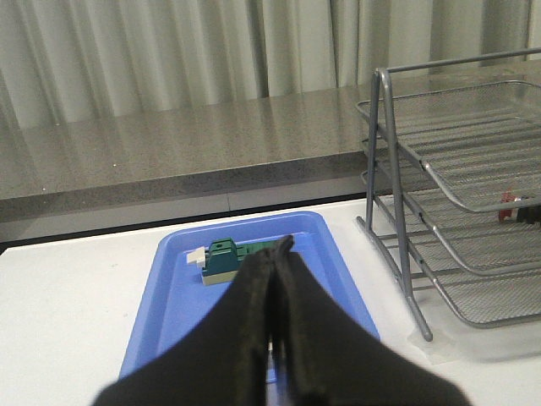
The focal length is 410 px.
Prompt: what depth is point <312, 238> at
Response: Roughly 65 centimetres.

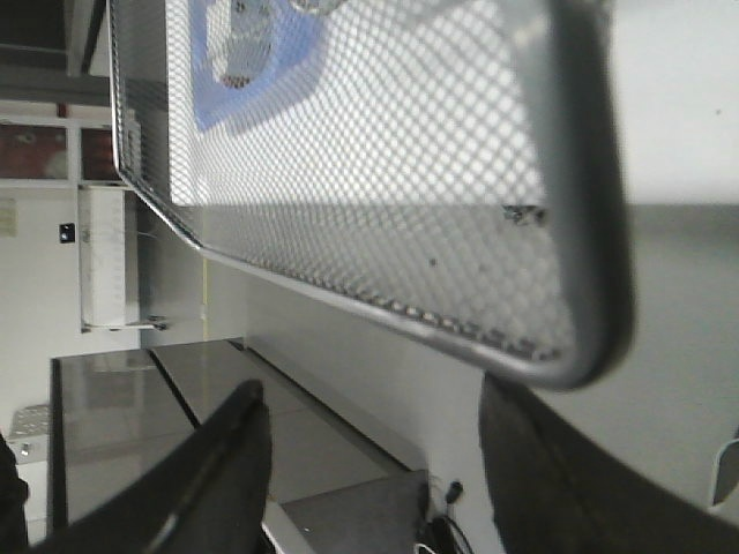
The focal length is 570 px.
Prompt: what depth is point <567, 151> at
Response: Roughly 10 centimetres.

